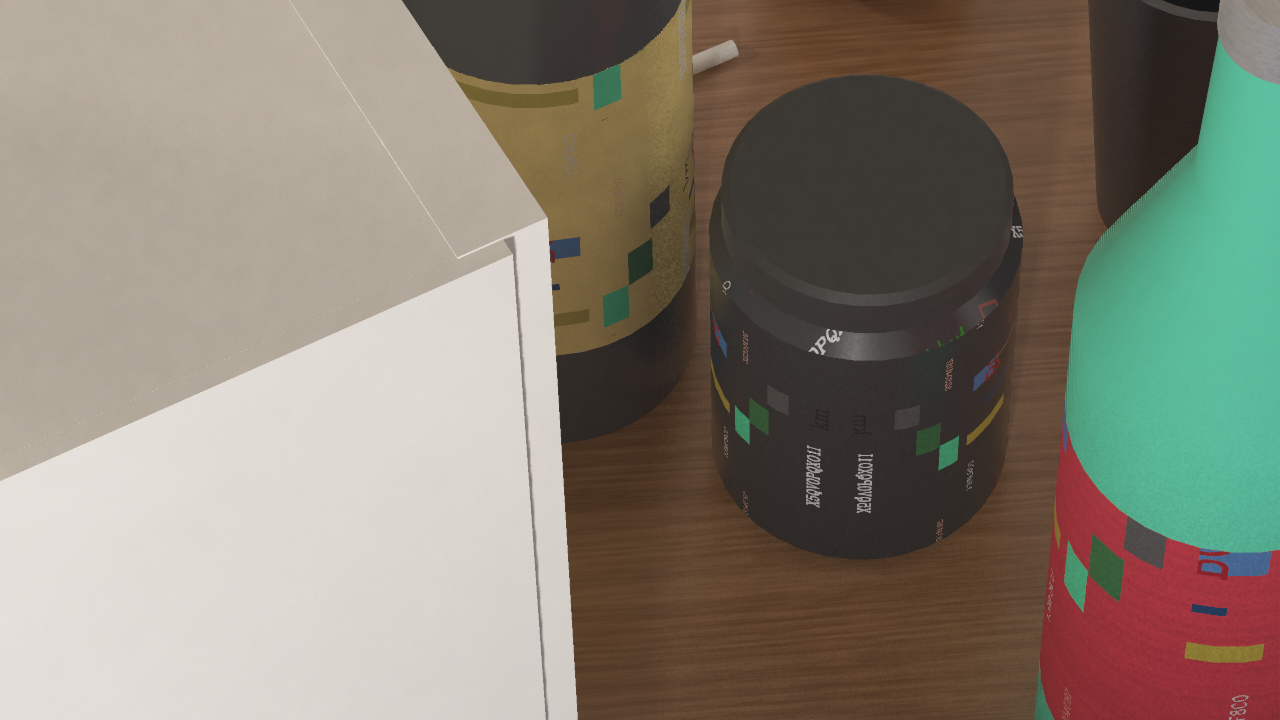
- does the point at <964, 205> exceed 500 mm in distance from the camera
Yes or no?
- yes
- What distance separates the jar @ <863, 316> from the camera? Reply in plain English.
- Roughly 1098 mm.
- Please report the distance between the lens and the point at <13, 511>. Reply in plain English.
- 731 mm, roughly.
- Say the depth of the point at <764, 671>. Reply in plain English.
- About 1167 mm from the camera.
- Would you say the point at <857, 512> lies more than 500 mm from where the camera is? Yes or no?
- yes
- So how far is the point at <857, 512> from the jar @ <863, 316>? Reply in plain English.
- Straight line: 80 mm.
